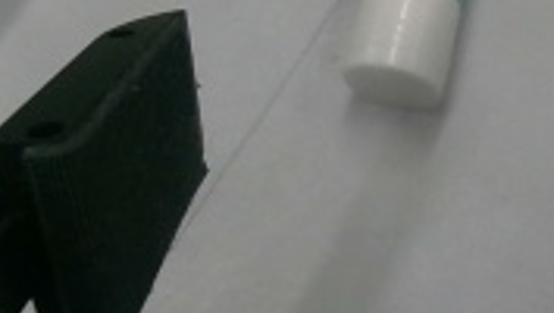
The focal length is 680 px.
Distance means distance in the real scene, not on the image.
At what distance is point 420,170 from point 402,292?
0.031m

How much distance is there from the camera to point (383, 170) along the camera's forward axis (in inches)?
6.90

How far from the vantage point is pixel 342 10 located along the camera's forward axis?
190mm

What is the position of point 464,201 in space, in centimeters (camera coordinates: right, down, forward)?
(4.8, 1.2, 17.0)

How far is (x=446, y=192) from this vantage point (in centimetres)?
17.1

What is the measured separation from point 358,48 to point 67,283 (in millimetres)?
98

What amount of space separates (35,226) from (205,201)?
0.323 feet

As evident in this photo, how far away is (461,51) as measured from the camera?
181mm

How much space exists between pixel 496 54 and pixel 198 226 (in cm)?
9.1

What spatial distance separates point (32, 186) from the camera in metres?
0.079

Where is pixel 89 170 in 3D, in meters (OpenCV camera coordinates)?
(-0.021, 0.001, 0.082)

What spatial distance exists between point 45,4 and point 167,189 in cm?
12.1

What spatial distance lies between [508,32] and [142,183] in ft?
0.408

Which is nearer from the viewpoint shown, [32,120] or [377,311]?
[32,120]

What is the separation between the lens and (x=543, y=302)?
160 mm

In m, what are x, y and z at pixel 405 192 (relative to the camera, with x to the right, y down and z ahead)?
(0.033, 0.009, 0.173)

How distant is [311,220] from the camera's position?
0.573ft

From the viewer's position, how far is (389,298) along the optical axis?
166 mm

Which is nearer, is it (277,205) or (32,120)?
(32,120)

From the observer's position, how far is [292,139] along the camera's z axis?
7.15 inches
